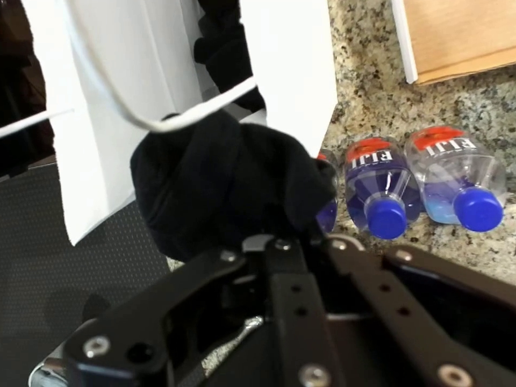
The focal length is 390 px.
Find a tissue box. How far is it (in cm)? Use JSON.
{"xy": [465, 36], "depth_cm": 40.7}
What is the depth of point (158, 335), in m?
0.091
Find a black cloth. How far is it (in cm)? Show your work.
Position in the image: (230, 183)
Edges: (139, 205), (311, 158)
Size in the image = √((311 - 139)² + (205 - 158)²) = 178 px
Physical size ≈ 6.7 cm
Depth = focal length × physical size / size in the image = 390 × 6.7 / 178 = 14.7 cm
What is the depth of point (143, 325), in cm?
9.2
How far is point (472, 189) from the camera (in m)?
0.317
